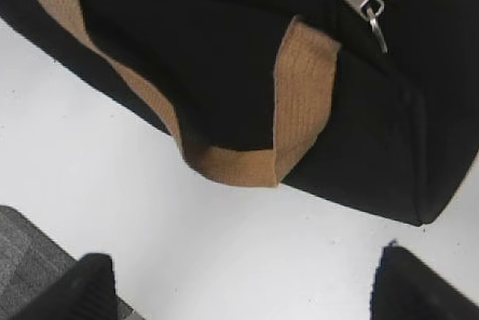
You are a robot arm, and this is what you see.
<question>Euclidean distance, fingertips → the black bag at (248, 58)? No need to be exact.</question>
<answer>156 millimeters</answer>
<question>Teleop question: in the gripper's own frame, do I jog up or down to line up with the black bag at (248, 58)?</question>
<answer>up</answer>
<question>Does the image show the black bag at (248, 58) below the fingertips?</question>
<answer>no</answer>
